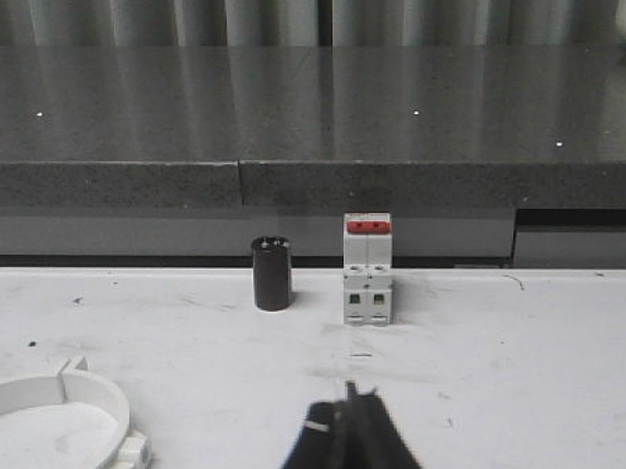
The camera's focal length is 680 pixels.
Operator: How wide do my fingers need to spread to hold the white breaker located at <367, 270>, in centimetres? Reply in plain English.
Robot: The white breaker located at <367, 270> is roughly 3.4 centimetres across.
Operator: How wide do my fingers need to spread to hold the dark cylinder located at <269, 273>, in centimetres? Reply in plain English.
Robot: The dark cylinder located at <269, 273> is roughly 2.8 centimetres across.
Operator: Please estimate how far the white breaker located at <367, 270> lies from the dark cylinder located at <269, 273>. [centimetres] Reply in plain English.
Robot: A string stretched from the white breaker located at <367, 270> to the dark cylinder located at <269, 273> would measure 7.6 centimetres.
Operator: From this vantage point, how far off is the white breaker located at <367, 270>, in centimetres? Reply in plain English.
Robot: The camera sees the white breaker located at <367, 270> at a depth of 48.9 centimetres.
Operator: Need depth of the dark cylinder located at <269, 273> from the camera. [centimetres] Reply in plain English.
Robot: The range from the camera to the dark cylinder located at <269, 273> is 51.1 centimetres.
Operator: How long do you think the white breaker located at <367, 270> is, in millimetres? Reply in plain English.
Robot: The true length of the white breaker located at <367, 270>, not its pixel size, is 80 millimetres.
